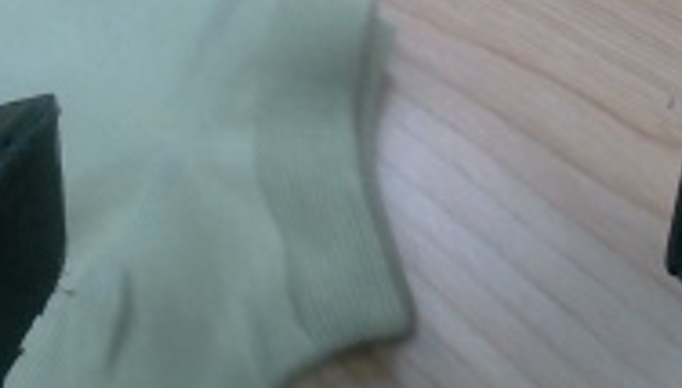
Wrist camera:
Q: I need to know: is pixel 175,9 nearer the camera than pixel 306,313 is?
A: No.
Q: Pixel 223,194 and the cuff at 284,201: distance? Tell me briefly.
A: Estimated: 1.3 centimeters.
Q: From where this photo was taken, how far away is pixel 223,194? Tell me briefly.
A: 14.8 centimeters, roughly.
Q: Checking: how far is the cuff at 284,201 from my camera right now? Tell me briefly.
A: About 14.5 centimeters.
